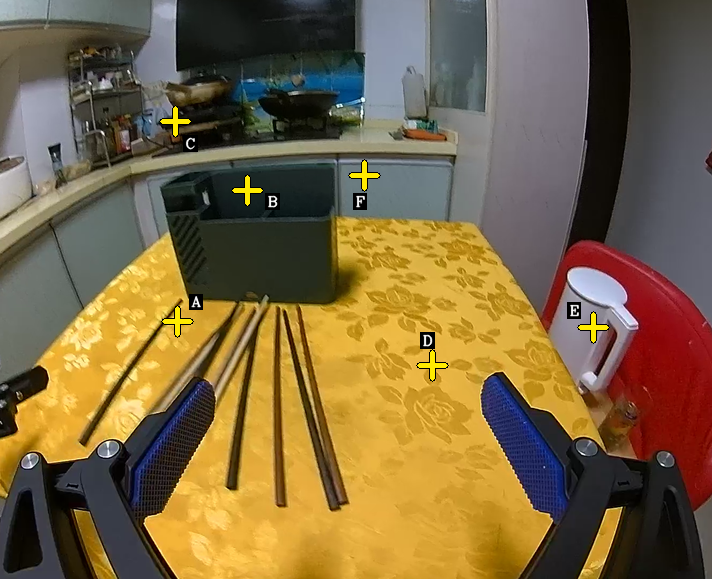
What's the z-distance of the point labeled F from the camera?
Approx. 1048 mm
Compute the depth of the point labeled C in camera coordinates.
Approx. 1027 mm
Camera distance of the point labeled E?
Approx. 476 mm
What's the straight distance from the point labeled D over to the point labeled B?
Approx. 293 mm
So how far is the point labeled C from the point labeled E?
Approx. 1450 mm
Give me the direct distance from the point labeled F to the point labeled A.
Approx. 830 mm
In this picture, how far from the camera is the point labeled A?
Approx. 378 mm
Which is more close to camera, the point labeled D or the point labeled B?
The point labeled D
